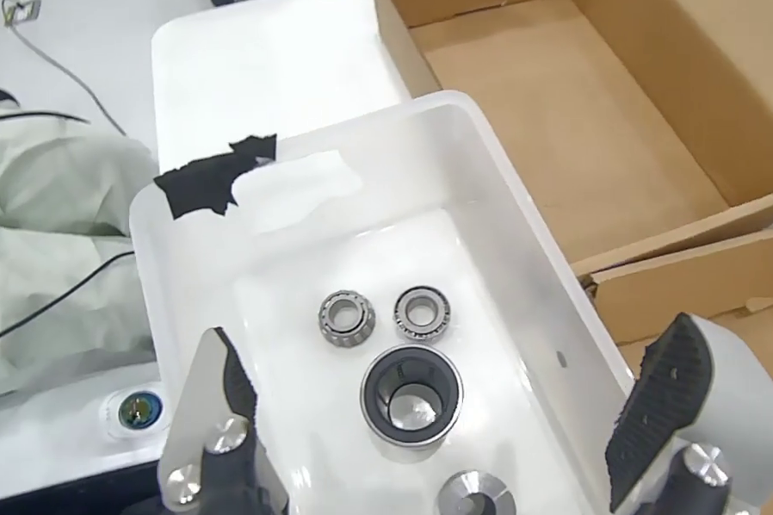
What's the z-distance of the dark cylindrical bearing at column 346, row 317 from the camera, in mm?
282
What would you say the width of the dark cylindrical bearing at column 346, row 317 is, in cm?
3.7
